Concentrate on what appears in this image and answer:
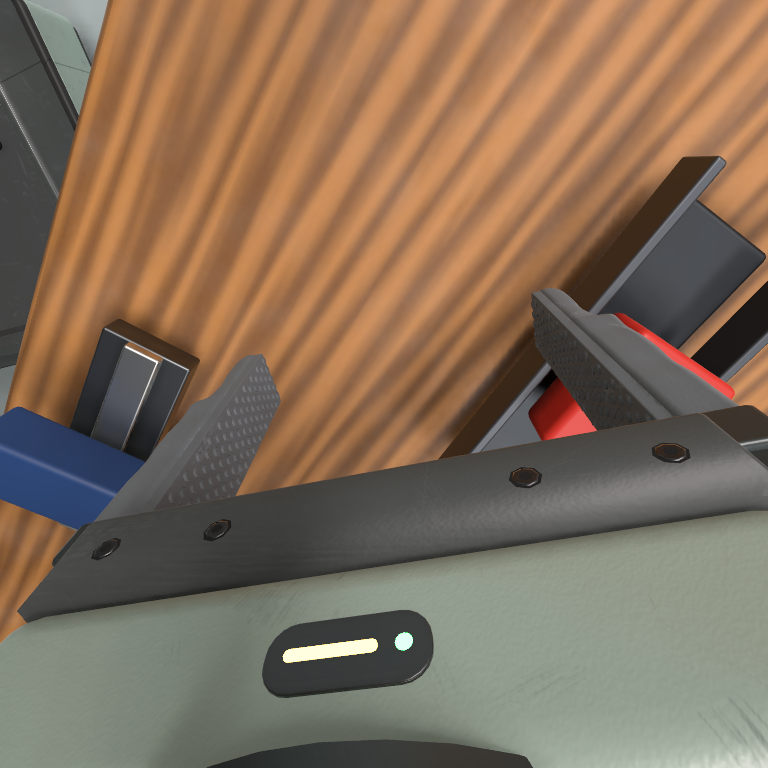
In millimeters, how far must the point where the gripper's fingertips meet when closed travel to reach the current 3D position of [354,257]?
123

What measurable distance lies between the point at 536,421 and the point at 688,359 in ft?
0.269

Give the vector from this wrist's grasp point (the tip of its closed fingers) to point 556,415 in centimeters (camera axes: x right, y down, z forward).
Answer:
(9.0, 3.2, 6.3)

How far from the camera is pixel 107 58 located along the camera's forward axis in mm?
241

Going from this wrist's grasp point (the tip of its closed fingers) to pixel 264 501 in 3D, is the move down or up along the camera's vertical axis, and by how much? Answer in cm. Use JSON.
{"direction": "down", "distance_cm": 3.5}

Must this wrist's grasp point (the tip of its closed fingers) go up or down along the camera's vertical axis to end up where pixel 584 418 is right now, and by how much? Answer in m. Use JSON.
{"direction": "down", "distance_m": 0.033}

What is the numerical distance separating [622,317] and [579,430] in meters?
0.065

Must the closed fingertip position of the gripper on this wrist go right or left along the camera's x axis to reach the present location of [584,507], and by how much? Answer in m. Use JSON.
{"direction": "right", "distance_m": 0.021}

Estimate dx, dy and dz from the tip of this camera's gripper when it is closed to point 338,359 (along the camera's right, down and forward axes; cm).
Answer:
(-3.8, -0.3, 13.2)

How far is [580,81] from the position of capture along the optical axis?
0.794ft

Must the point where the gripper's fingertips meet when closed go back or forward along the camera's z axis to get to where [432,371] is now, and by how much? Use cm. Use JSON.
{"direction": "forward", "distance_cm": 13.5}

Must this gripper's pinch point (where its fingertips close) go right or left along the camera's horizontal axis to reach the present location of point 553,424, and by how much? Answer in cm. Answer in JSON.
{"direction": "right", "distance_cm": 8.8}

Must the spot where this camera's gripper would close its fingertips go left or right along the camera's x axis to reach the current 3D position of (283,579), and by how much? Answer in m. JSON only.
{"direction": "left", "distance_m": 0.020}

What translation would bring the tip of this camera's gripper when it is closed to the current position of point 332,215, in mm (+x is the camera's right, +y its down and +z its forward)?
(-37, -90, 89)

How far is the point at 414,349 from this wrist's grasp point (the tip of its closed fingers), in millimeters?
129

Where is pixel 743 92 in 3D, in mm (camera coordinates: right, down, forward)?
(197, -159, 243)

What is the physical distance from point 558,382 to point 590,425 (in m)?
0.032

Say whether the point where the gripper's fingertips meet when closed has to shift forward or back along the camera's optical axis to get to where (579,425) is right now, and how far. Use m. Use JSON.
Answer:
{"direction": "forward", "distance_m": 0.057}

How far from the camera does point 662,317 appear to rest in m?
0.275

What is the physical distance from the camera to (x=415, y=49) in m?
0.237
